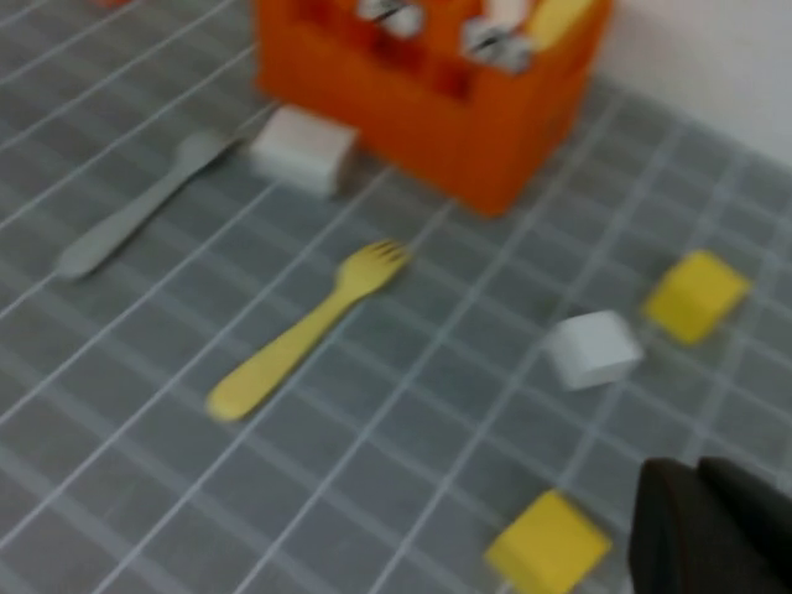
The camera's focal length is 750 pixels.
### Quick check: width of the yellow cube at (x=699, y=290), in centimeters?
4.2 centimeters.

